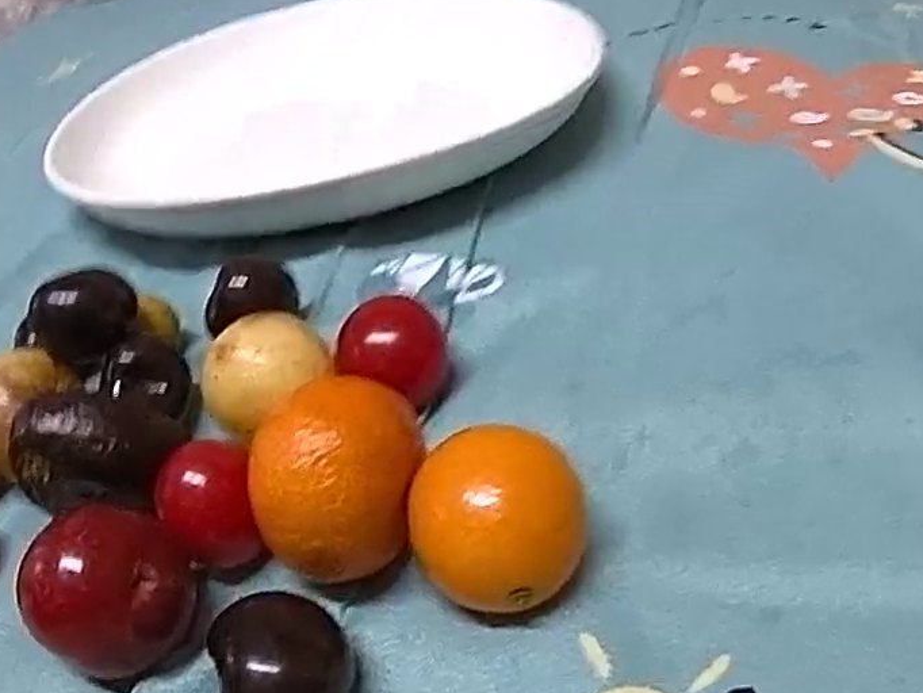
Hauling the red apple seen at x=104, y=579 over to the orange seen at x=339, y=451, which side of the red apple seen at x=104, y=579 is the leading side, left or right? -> right
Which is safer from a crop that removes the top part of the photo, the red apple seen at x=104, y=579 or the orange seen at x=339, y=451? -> the red apple
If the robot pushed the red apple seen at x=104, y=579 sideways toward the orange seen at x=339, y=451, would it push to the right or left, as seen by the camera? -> right
